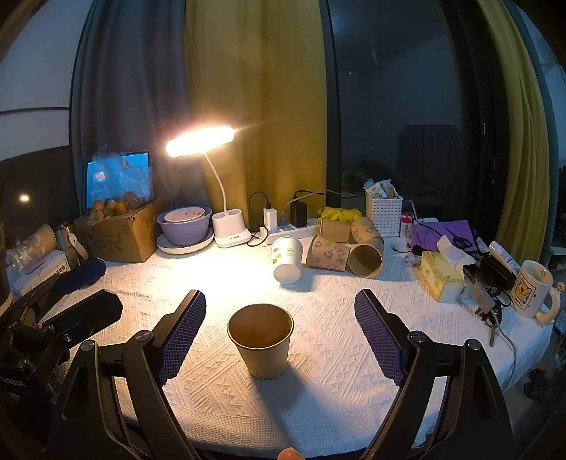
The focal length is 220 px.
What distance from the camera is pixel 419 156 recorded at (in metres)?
0.753

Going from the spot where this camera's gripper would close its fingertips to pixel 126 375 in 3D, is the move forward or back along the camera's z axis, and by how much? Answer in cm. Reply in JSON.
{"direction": "back", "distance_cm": 8.5}

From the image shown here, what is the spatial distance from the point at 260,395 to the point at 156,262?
44.1 cm

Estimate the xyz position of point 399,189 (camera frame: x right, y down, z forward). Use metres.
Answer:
(0.485, -0.174, 0.779)

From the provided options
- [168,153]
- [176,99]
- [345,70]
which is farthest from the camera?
[345,70]

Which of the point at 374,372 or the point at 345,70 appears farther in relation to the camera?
the point at 345,70

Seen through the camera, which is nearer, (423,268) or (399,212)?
(423,268)

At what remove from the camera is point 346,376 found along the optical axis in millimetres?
222

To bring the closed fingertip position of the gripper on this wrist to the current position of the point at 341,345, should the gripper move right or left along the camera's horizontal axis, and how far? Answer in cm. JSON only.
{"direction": "right", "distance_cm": 8.6}

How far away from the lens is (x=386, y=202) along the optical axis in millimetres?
548

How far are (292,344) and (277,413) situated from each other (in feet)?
0.367

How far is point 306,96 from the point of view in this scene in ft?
1.615

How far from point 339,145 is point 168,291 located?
0.628 m

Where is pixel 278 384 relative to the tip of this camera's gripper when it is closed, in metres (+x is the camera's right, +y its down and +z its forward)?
(-0.003, 0.151, 0.092)

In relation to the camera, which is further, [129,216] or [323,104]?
[323,104]

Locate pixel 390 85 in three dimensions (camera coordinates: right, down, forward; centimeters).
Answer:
(42.3, -56.4, 62.0)

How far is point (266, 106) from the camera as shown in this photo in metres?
0.534

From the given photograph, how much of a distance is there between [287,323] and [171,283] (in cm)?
31.0

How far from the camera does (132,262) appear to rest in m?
0.491

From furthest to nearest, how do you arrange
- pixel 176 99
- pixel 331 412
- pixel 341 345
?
pixel 176 99
pixel 341 345
pixel 331 412

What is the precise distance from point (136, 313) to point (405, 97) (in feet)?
3.598

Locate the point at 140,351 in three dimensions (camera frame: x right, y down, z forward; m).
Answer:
(-0.049, 0.042, 0.057)

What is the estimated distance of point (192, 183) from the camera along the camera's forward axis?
606 mm

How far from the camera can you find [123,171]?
0.514 meters

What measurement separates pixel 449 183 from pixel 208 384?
47.68 inches

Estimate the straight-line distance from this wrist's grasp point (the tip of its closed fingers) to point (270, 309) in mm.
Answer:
133

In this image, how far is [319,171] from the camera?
602 mm
